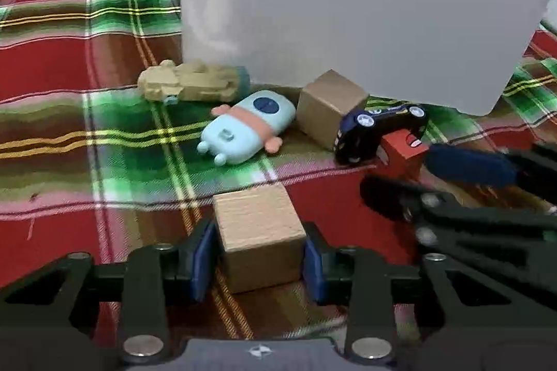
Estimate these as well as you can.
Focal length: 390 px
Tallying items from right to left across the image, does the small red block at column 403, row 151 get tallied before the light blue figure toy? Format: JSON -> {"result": "yes"}
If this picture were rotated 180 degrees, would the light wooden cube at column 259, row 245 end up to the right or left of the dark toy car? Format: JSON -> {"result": "right"}
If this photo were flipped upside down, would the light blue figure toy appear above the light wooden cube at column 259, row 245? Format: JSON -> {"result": "no"}
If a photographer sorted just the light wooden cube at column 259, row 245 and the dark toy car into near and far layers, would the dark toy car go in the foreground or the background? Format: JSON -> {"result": "the background"}
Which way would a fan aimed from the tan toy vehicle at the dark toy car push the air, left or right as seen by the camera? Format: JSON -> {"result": "right"}
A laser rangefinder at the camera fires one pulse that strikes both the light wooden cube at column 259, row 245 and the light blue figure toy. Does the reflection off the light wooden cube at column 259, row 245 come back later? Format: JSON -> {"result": "no"}
